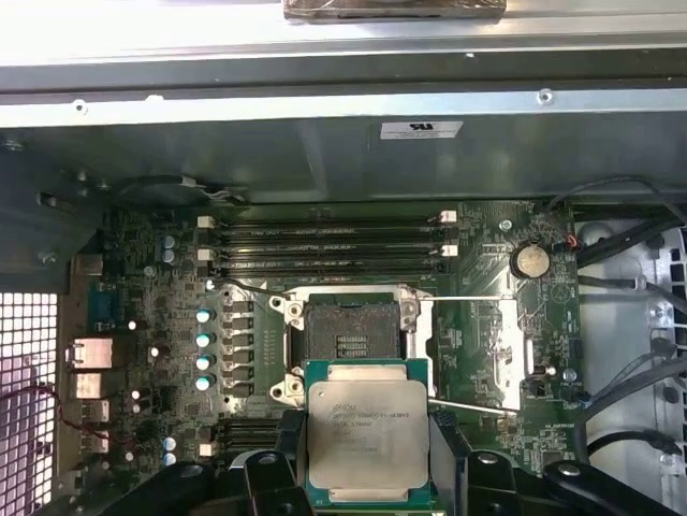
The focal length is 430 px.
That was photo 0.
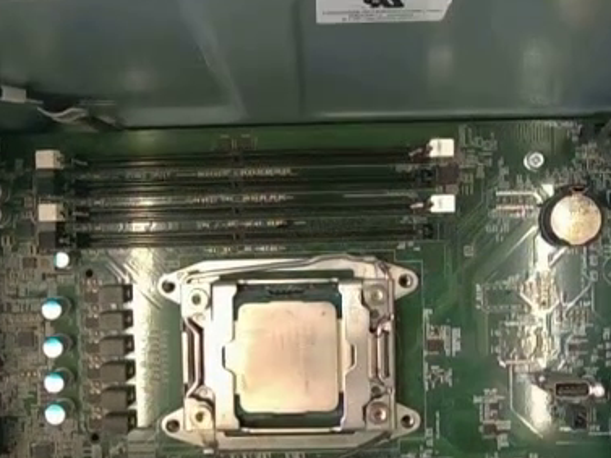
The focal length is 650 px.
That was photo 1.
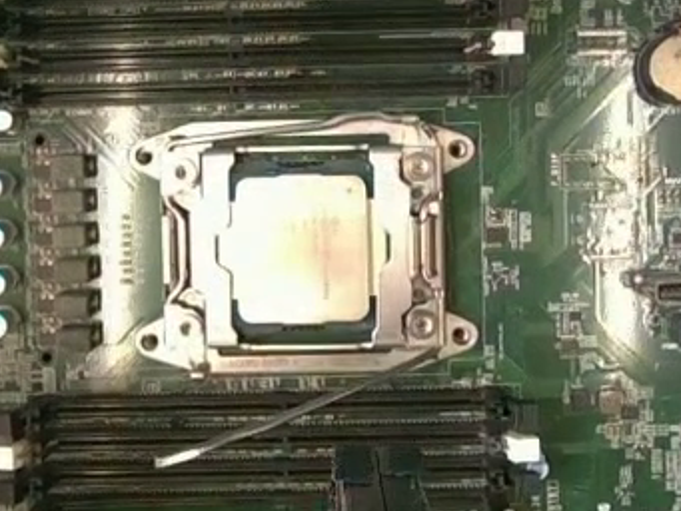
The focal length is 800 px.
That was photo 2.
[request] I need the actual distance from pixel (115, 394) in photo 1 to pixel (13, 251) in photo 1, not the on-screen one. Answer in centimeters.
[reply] 7.1 centimetres
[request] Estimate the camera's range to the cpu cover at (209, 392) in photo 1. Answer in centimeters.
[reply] 25.1 centimetres
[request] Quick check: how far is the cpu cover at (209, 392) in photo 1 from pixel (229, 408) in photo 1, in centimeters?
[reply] 1.1 centimetres
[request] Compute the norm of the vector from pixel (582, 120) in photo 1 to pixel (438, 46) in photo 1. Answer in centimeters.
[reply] 11.0 centimetres
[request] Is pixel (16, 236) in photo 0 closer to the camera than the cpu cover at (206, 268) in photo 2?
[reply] yes
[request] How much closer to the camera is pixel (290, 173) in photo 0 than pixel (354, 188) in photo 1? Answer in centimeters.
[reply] 4.2 centimetres
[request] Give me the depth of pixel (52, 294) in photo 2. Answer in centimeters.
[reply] 24.1 centimetres
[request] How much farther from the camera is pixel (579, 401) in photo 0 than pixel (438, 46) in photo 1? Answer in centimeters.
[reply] 7.9 centimetres
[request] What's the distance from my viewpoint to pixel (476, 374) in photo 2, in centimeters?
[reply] 24.5 centimetres
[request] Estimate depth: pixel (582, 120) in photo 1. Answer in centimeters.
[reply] 25.8 centimetres
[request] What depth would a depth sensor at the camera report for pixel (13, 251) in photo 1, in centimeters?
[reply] 25.7 centimetres
